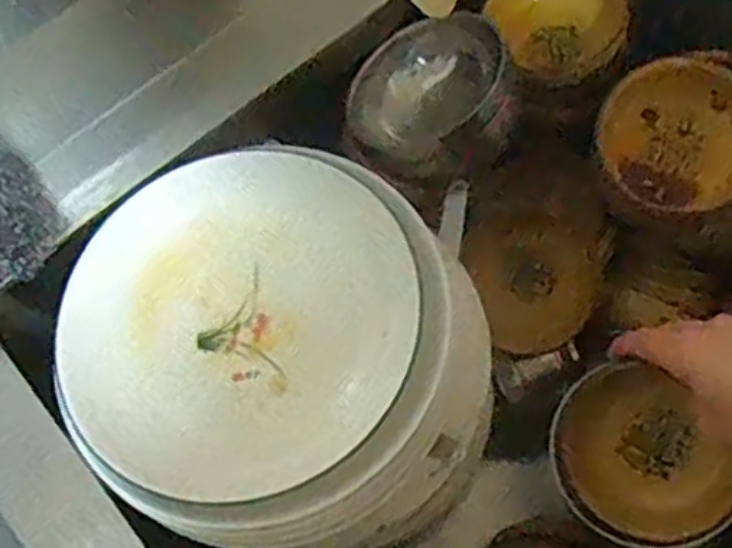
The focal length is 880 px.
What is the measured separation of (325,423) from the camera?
1.548 feet

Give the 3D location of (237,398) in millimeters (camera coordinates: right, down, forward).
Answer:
(-72, 70, 491)

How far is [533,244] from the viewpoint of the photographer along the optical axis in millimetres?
620

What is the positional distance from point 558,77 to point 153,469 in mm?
400

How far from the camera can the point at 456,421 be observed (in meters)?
0.52

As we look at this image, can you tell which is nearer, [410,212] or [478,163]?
[410,212]

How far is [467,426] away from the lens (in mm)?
531

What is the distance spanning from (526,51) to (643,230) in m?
0.16

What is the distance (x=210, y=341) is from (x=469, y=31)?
26.7 cm

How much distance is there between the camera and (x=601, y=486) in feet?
1.80

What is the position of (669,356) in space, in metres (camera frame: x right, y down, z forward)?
(0.159, 0.043, 0.463)

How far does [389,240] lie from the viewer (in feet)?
1.62

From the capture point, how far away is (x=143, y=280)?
53.1 centimetres

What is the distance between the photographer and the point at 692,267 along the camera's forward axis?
635mm

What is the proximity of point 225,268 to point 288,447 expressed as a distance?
12.2cm

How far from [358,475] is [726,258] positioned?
0.33 metres

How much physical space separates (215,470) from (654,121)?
356mm

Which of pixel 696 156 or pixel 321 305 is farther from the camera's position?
pixel 696 156

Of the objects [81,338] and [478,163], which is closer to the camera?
[81,338]

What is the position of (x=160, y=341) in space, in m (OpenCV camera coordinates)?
(-0.119, 0.039, 0.512)

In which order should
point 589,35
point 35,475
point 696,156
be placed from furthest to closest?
point 589,35
point 696,156
point 35,475

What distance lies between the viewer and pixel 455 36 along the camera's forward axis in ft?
1.93

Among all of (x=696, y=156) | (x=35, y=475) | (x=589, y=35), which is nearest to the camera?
(x=35, y=475)
